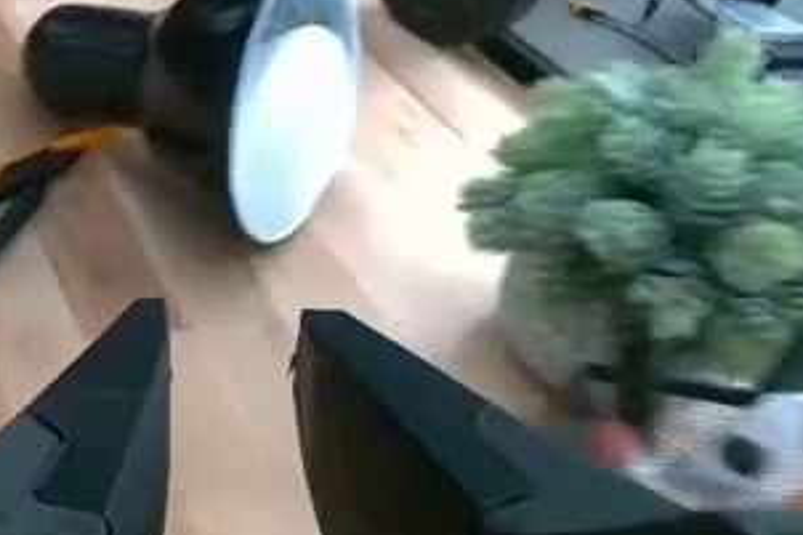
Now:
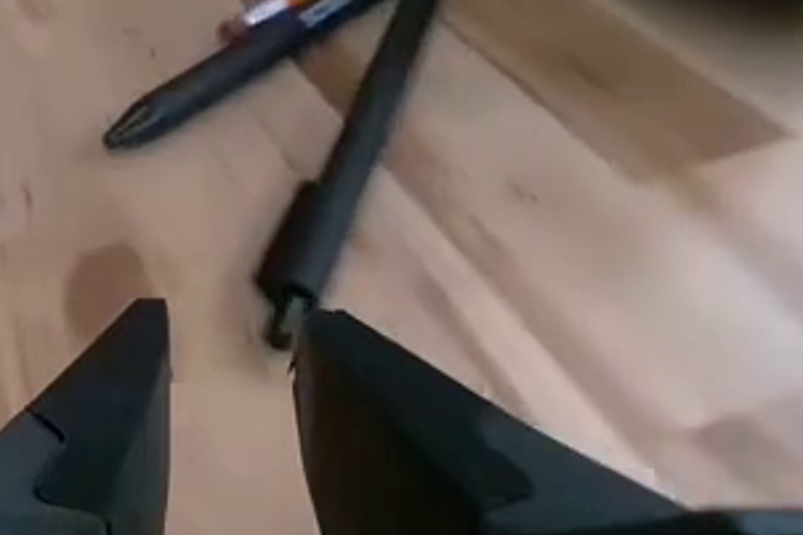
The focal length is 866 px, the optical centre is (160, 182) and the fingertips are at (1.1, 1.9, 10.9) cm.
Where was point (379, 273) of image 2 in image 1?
out of view
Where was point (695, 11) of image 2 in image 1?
[184, 239]
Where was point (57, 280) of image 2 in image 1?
out of view
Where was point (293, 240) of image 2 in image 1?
out of view
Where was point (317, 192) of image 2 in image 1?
out of view
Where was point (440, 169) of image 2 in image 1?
out of view
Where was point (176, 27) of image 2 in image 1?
out of view
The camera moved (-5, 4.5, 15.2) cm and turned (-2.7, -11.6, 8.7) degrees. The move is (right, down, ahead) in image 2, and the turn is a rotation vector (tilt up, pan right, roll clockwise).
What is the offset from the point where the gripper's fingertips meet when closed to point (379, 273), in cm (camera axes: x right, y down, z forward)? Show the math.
Match in image 1: out of view, so can't triangulate
Estimated depth: about 16.1 cm
Right of the camera = (x - centre x) * depth / focal length = (379 - 160) * 16.1 / 866 = 4.1 cm
Down from the camera = (y - centre y) * depth / focal length = (273 - 182) * 16.1 / 866 = 1.7 cm
From the fingertips = (right, down, depth) - fingertips = (4.1, 1.7, 16.1) - (1.1, 1.9, 10.9) = (3.0, -0.2, 5.2) cm
Is that point where the fingertips would close? no
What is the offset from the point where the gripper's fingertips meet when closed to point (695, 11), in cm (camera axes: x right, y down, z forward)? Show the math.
Match in image 1: (184, 239)
Lens distortion: small
Corrected for the turn = (184, 239) rotated by (2.7, 11.6, -8.7) degrees = (368, 181)
Shift in x = 368 - 695 = -327 px
Pixels from centre = 368 - 160 = 208 px
Depth = (focal length * move right - pixels from centre * move ahead) / shift = (866 * (-5) - 208 * 15.2) / (-327) = (-4330 - 3161.6) / (-327) = -7491.6 / (-327) = 22.9 cm
Right of the camera: about 14.3 cm
Down from the camera: about -4.5 cm
From the fingertips = (right, down, depth) - fingertips = (14.3, -4.5, 22.9) - (1.1, 1.9, 10.9) = (13.2, -6.4, 12.0) cm
Is that point where the fingertips would close? no
